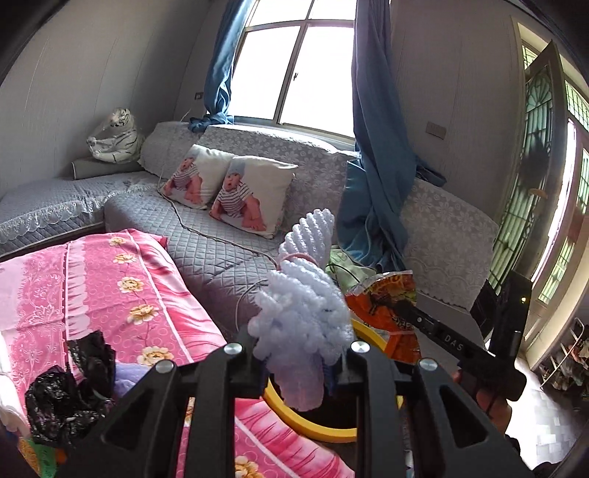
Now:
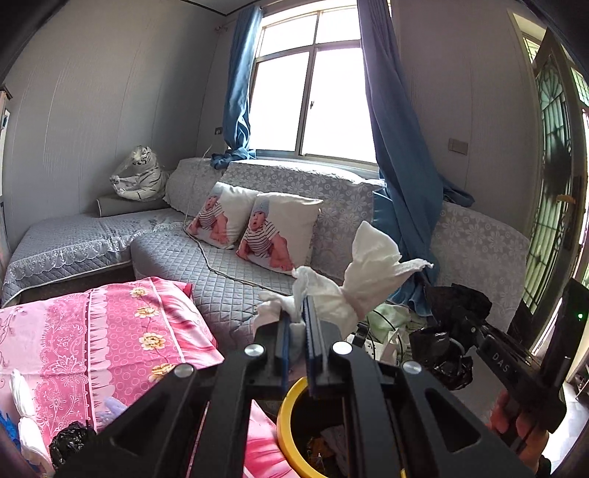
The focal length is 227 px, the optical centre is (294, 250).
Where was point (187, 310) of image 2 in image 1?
[163, 259]
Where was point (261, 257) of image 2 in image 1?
[234, 217]
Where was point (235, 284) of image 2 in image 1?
[208, 241]
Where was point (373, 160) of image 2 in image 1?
[351, 134]
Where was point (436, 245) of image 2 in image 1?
[405, 216]
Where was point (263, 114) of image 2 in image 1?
[246, 82]
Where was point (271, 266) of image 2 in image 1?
[243, 226]
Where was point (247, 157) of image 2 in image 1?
[226, 122]
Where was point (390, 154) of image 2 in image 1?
[368, 129]
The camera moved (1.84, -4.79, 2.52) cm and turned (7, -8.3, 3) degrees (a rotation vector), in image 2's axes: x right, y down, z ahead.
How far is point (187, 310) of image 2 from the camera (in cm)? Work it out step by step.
Same point in image 1: (163, 259)
Lens distortion: too large to triangulate
Depth by eye ≈ 46.6 cm
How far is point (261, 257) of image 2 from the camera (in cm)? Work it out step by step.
Same point in image 1: (234, 217)
Lens distortion: small
With the camera's turn undone = (234, 217) rotated by (-7, 8.3, -3) degrees = (268, 248)
Disparity in y = 248 - 257 = -9 px, too small to triangulate
Depth by eye ≈ 104.7 cm
